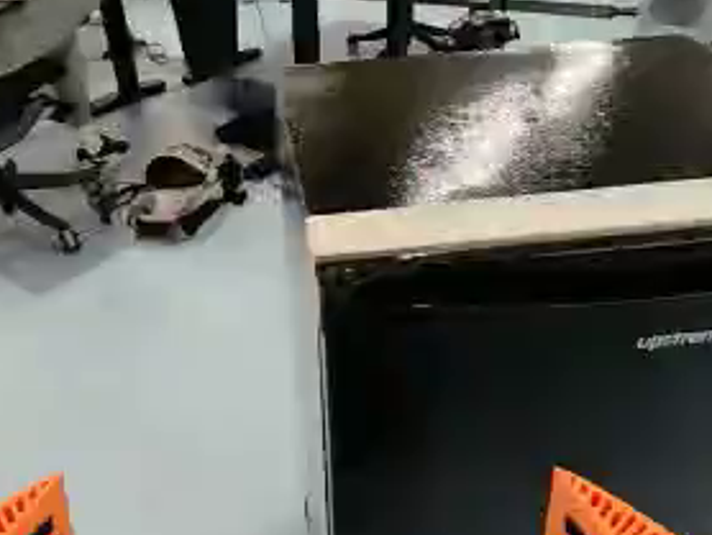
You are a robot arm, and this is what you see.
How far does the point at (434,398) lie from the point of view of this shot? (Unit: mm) 396 mm
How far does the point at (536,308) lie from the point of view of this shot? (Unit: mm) 371 mm
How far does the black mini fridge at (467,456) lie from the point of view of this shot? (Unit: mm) 432 mm
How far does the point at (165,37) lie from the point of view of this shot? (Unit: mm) 4240 mm
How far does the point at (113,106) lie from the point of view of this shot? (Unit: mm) 3105 mm
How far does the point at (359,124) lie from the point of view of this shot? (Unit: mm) 535 mm
